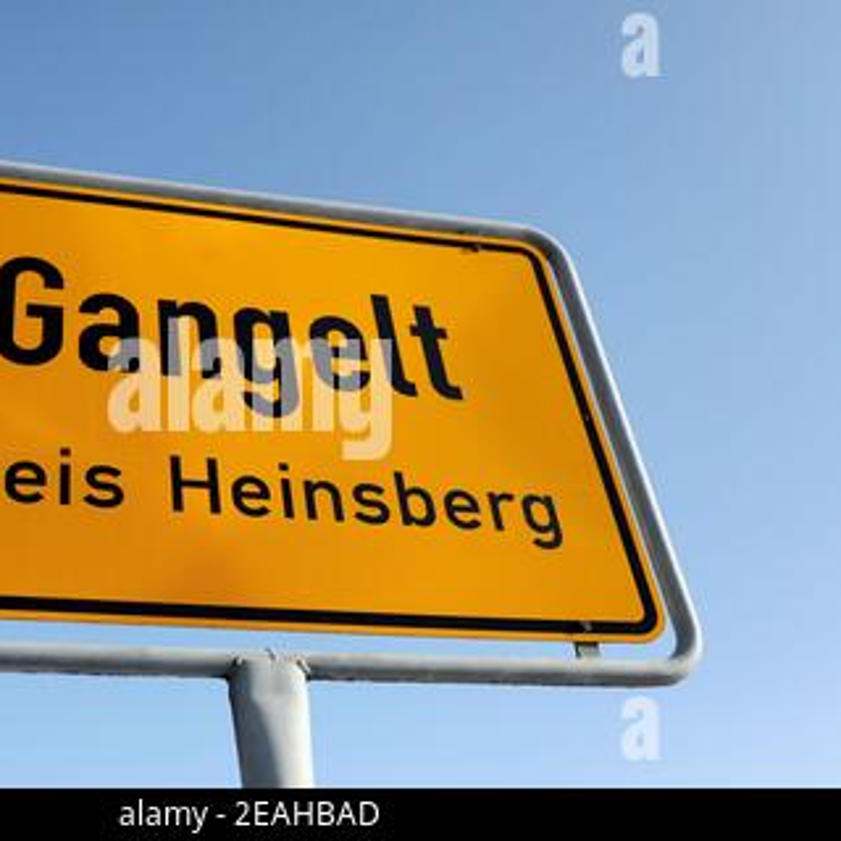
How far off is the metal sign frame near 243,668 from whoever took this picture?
156.3 centimetres
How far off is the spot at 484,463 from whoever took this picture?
188.8 centimetres
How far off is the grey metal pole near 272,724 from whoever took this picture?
153.4 centimetres
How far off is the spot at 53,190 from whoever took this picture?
204.9 centimetres
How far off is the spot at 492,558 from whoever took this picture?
178.9 centimetres
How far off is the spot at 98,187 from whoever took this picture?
207.2 centimetres
